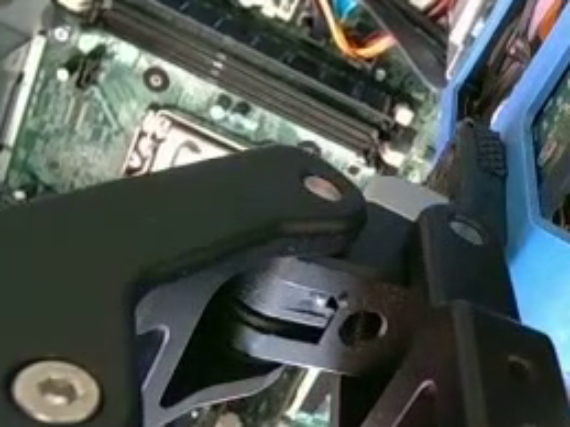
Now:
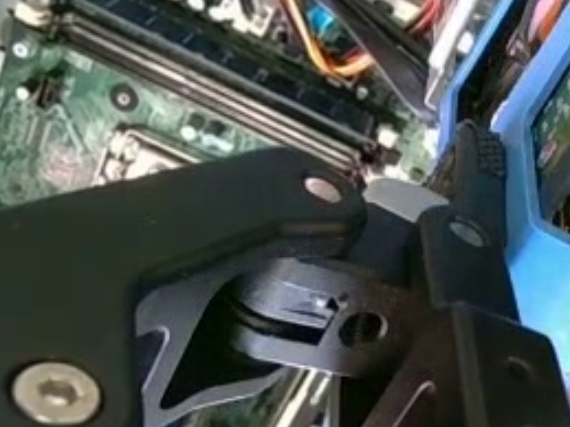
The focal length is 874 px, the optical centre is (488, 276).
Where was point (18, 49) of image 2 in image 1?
[59, 33]
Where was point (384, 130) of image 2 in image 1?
[401, 109]
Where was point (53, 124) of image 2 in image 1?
[90, 104]
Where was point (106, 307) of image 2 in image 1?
on the gripper
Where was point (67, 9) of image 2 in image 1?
out of view
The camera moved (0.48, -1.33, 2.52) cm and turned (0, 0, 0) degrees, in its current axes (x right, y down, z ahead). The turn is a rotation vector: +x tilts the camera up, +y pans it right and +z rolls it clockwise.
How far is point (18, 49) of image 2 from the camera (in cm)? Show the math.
Same point in image 1: (59, 33)
Lens distortion: small
Corrected for the turn = (59, 33) rotated by (0, 0, 0) degrees = (59, 33)
Disparity in x = 59 − 18 = 41 px
Pixels from centre = 59 − 488 = -429 px
Depth = (focal length × move right − pixels from centre × move ahead) ÷ disparity = (874 × 0.48 − (-429) × 2.52) ÷ 41 = (419.52 − (-1081.08)) ÷ 41 = 1500.6 ÷ 41 = 36.6 cm
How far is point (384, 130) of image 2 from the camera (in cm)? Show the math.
Same point in image 1: (401, 109)
Lens distortion: small
Corrected for the turn = (401, 109) rotated by (0, 0, 0) degrees = (401, 109)
Disparity in y = 109 − 130 = -21 px
Pixels from centre = 109 − 276 = -167 px
Depth = (focal length × move down − pixels from centre × move ahead) ÷ disparity = (874 × (-1.33) − (-167) × 2.52) ÷ (-21) = (-1162.42 − (-420.84)) ÷ (-21) = -741.58 ÷ (-21) = 35.3 cm
